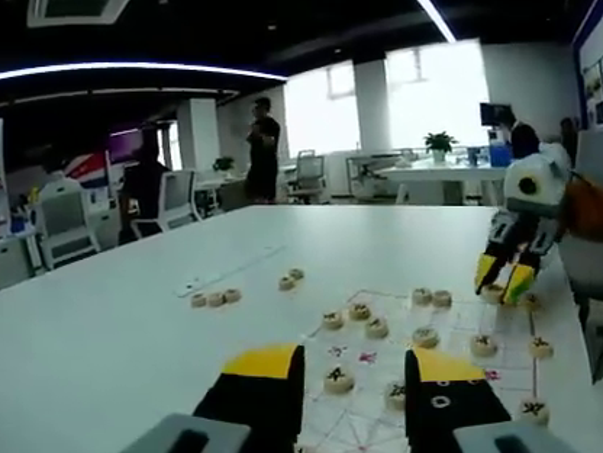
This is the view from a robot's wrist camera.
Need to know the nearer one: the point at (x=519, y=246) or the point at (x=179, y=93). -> The point at (x=519, y=246).
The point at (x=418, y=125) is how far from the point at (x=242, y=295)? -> 4.61 m.
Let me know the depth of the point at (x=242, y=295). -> 0.48 m.
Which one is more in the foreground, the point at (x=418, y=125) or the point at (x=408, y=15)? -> The point at (x=408, y=15).
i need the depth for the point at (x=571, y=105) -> 2.82 m.
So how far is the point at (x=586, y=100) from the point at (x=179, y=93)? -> 7.32 m.
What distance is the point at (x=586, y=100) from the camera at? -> 2.48 m.
